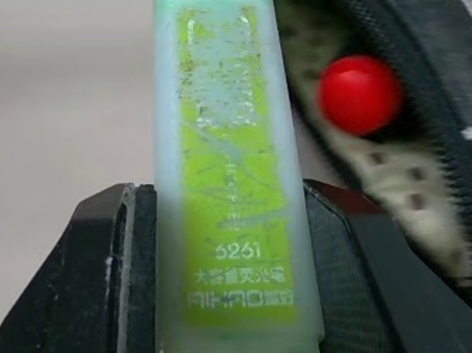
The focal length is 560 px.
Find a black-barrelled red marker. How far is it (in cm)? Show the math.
Position in the image: (359, 96)
Endpoints: (335, 59), (381, 128)
Apparent span = √((381 - 335)² + (128 - 59)²) = 83 px
Physical span ≈ 2.3 cm
Distance from the camera = focal length × physical span / apparent span = 560 × 2.3 / 83 = 15.5 cm
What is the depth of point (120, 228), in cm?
7.7
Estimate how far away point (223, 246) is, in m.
0.085
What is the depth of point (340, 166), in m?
0.169
